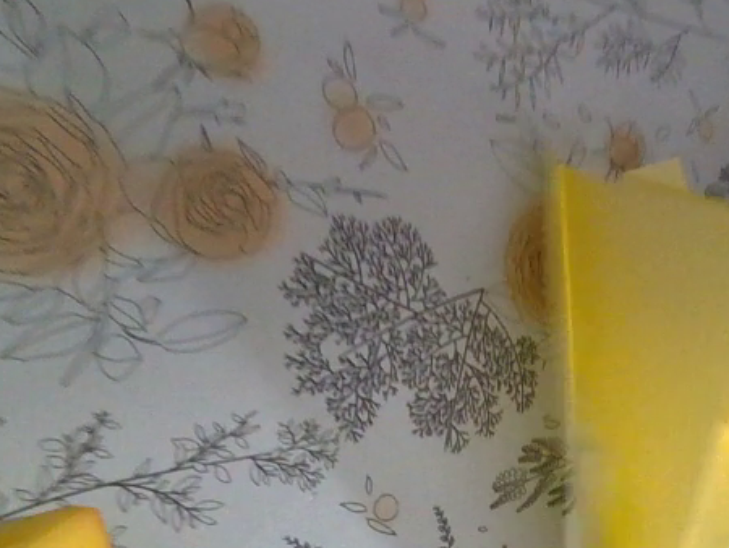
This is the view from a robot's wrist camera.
**Question:** Could you tell me how far apart pixel 387,133 and pixel 441,244 really are (meters)? Roughly is fine.
**Answer:** About 0.03 metres, straight-line.

**Question:** Could you tell me how far apart pixel 710,349 and pixel 468,487 really are (meters)? Roughly is fine.
**Answer:** About 0.08 metres, straight-line.

**Question:** Could you tell me how far apart pixel 170,404 and pixel 88,2 really are (meters)? Roughly is fine.
**Answer:** About 0.09 metres, straight-line.

